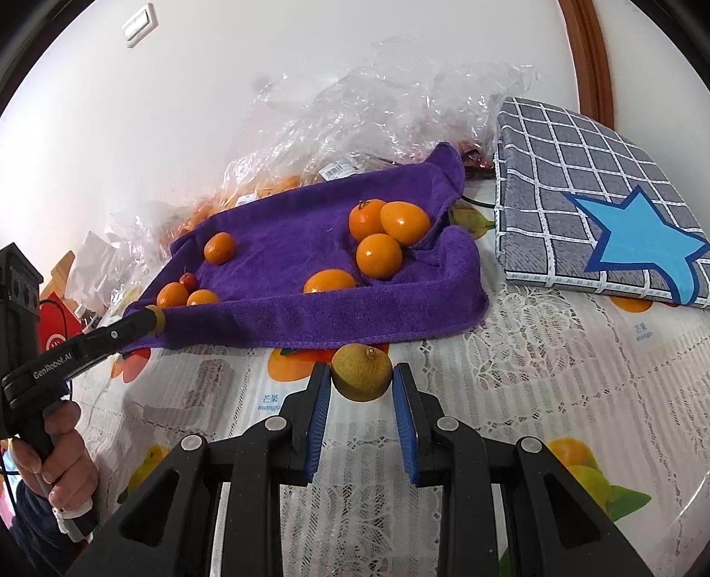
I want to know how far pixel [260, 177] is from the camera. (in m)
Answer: 0.415 m
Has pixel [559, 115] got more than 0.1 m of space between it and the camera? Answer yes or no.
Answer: yes
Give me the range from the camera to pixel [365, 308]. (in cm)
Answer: 15.6 cm
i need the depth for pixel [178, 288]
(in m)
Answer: 0.259 m
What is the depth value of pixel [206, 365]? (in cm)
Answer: 19.8 cm
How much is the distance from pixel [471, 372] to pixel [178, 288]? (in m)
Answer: 0.284 m
